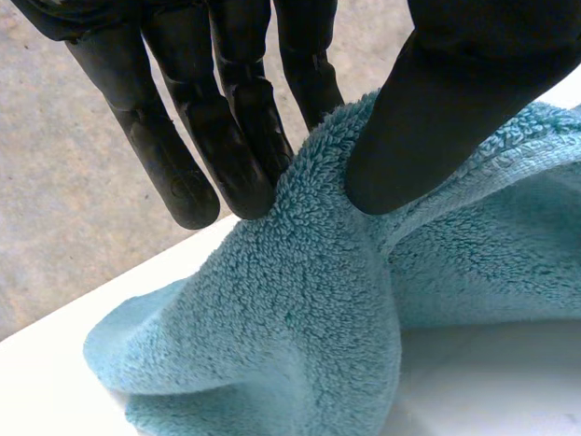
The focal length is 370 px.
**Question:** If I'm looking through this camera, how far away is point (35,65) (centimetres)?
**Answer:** ~55.3 cm

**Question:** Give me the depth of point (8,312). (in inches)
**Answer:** ~23.5 in

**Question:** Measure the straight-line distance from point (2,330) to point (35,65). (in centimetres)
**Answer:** ~42.5 cm

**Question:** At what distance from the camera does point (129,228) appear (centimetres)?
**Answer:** ~64.1 cm

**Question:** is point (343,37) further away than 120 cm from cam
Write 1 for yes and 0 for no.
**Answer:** 0

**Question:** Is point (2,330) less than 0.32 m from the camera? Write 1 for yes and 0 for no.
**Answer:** 0

